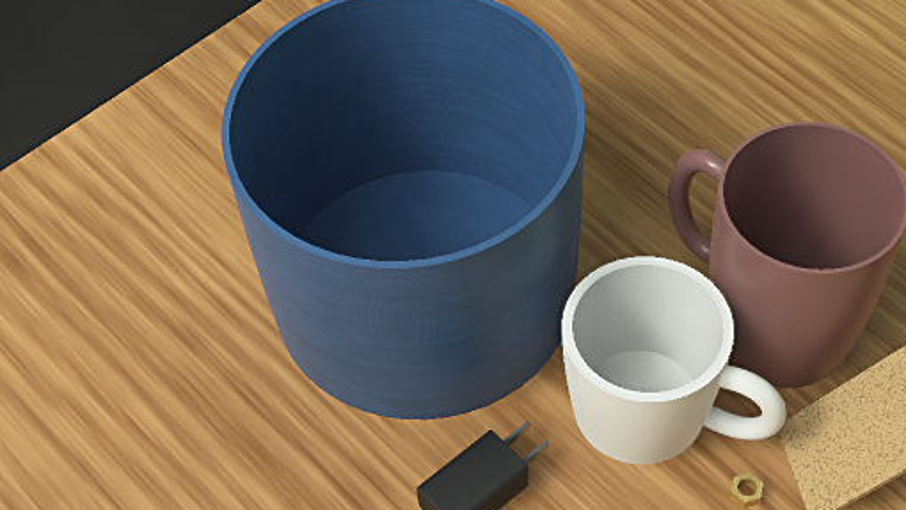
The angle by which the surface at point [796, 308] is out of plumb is 1°.
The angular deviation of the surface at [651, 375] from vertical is 90°.
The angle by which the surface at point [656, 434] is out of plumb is 5°.
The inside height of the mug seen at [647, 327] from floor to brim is 0.063 m.
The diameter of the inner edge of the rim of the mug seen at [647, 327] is 0.063 m.
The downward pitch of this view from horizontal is 55°.
